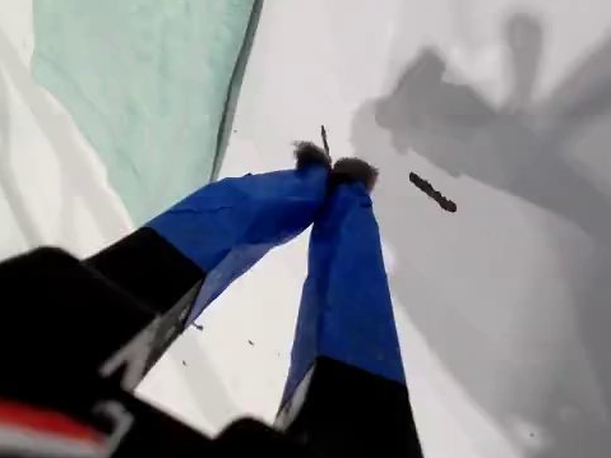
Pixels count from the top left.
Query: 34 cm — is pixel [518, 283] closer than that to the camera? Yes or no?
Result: yes
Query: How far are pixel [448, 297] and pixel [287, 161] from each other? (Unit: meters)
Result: 0.072 m
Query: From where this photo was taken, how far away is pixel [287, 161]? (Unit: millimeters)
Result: 203 mm
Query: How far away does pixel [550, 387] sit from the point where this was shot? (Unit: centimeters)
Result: 14.5 cm
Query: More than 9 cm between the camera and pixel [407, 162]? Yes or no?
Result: yes
